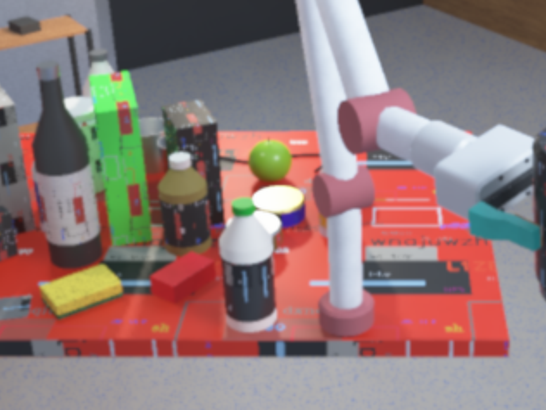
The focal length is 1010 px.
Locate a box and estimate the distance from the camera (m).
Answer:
(121, 158), 1.498 m

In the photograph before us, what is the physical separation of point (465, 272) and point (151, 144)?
0.601m

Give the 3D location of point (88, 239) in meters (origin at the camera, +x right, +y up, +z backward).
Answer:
(-0.264, -0.049, -1.500)

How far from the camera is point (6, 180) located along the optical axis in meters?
1.564

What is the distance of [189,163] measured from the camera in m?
1.481

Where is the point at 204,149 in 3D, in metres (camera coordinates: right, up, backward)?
(-0.102, 0.084, -1.536)

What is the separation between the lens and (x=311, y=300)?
4.590ft

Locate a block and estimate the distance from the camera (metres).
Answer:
(182, 277), 1.416 metres

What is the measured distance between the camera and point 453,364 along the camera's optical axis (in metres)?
2.758

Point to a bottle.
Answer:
(184, 208)

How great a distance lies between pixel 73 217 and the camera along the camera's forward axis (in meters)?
1.472

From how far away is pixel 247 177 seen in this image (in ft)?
5.716

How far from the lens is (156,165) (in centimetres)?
176.5

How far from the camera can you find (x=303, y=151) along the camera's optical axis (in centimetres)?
182.2
